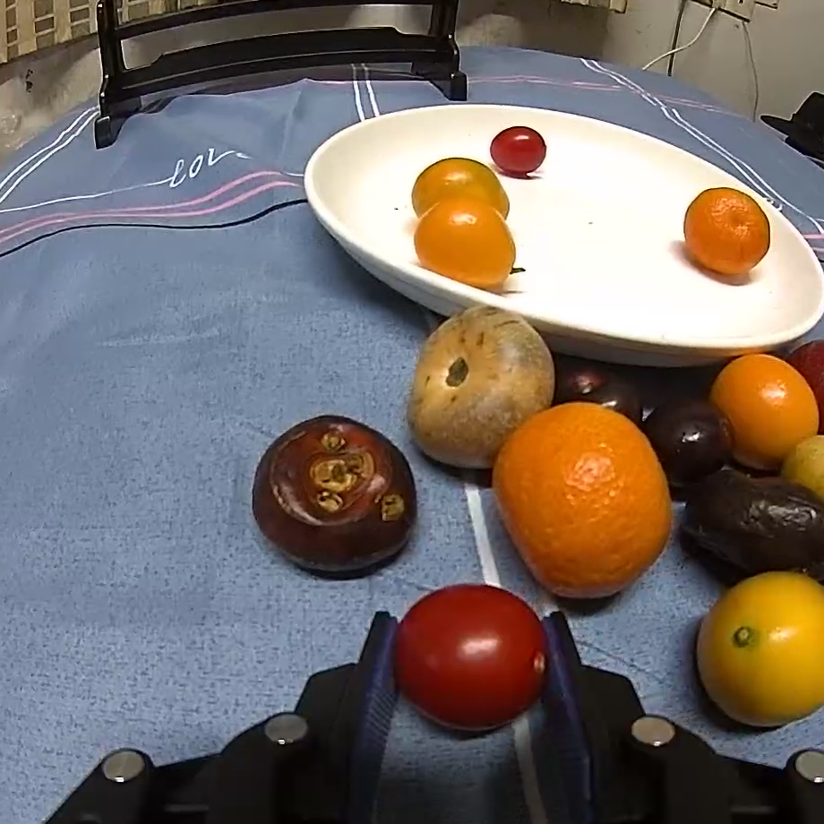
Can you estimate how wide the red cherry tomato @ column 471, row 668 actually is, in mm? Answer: That'd be about 30 mm.
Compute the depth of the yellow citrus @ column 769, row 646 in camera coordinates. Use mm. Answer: Roughly 101 mm from the viewpoint.
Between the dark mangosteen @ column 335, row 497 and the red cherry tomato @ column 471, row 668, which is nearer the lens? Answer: The red cherry tomato is in front.
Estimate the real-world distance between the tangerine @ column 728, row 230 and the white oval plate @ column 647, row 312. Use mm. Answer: I'd say 68 mm.
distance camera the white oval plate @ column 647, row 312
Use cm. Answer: 21.5 cm from the camera.
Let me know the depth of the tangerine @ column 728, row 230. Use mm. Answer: Somewhere near 219 mm.
